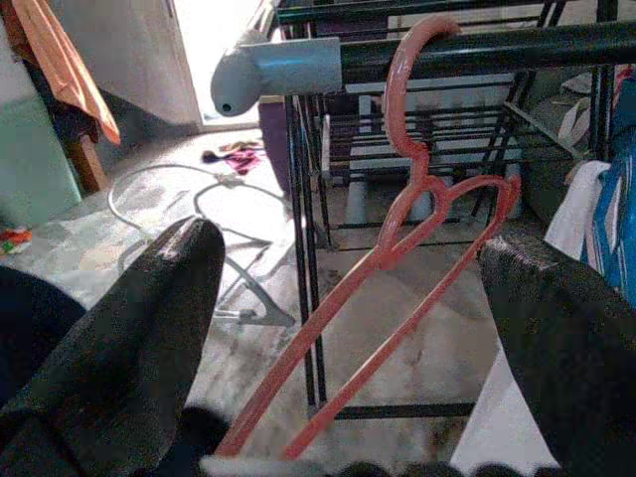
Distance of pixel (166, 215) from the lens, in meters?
Looks like 1.677 m.

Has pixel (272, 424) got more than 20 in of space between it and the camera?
Yes.

